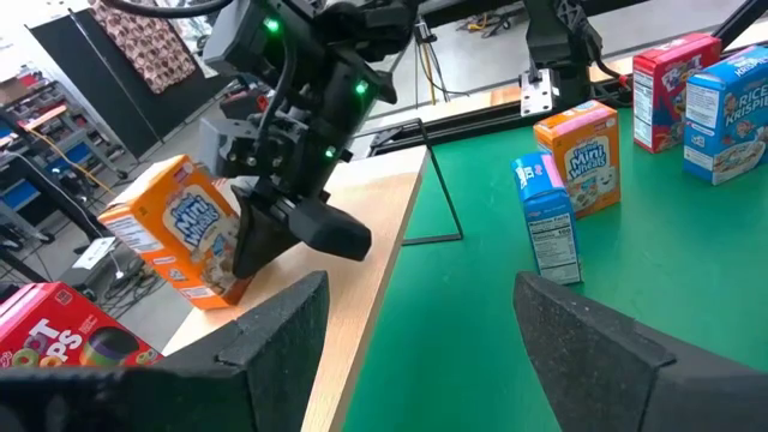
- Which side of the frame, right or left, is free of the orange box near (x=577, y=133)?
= left
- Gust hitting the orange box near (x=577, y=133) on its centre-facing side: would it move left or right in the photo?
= right
